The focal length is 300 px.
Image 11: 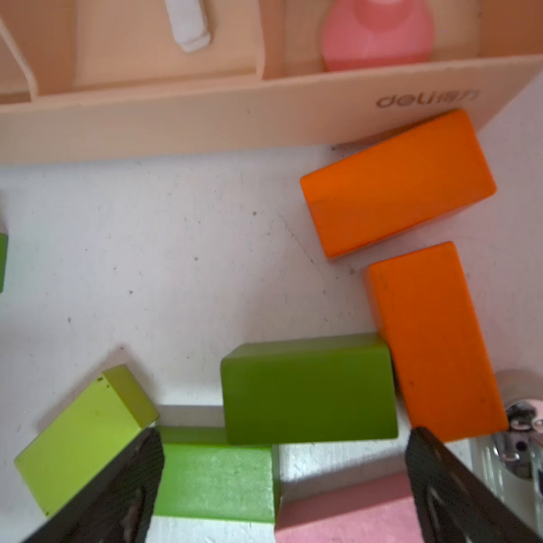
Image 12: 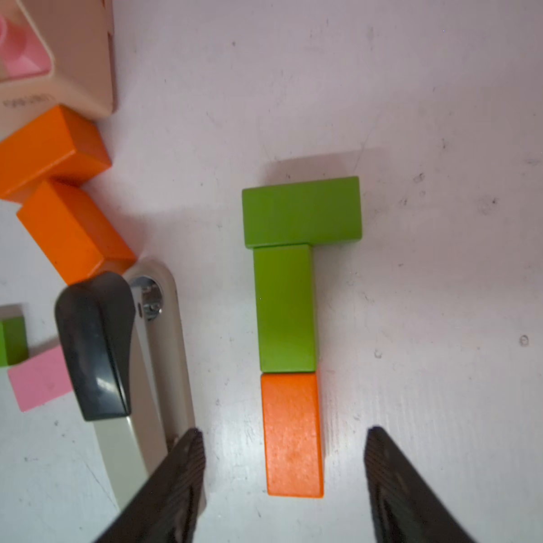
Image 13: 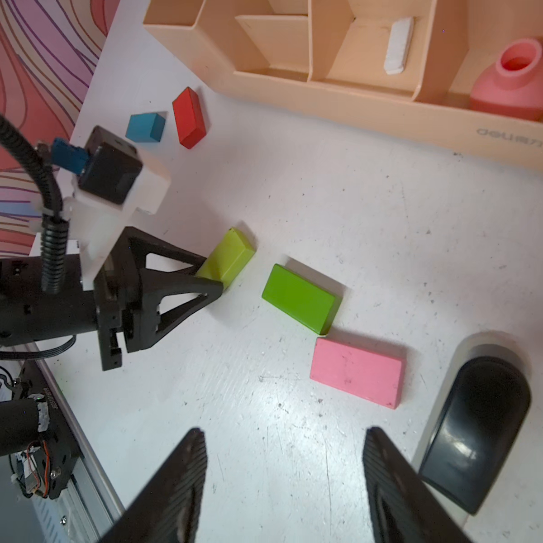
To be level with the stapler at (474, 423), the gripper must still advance 2.9 cm.
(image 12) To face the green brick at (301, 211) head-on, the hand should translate 0.5 cm right and 4.4 cm up.
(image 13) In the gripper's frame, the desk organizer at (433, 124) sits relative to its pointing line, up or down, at 8.0 cm up.
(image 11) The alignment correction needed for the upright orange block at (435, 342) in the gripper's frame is 4.9 cm right and 2.1 cm up.
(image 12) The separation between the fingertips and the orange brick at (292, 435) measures 6.7 cm.
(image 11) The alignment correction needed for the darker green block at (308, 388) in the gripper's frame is 0.6 cm right and 0.4 cm up.
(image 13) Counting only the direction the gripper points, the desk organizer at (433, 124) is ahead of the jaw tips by 14.0 cm.
